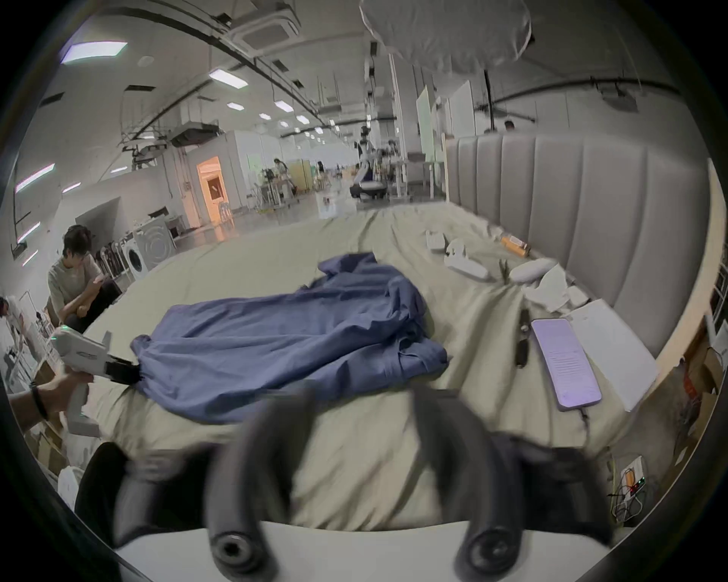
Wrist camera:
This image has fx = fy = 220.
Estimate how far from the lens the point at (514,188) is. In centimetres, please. It's about 50.0 cm away.
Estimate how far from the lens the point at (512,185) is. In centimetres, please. It's about 50.5 cm away.
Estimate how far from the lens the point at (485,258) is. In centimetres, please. It's about 48.0 cm away.
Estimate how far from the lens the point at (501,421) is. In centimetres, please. It's about 17.9 cm away.
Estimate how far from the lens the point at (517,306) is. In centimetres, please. It's about 32.0 cm away.
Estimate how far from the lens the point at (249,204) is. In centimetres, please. It's about 591.8 cm away.
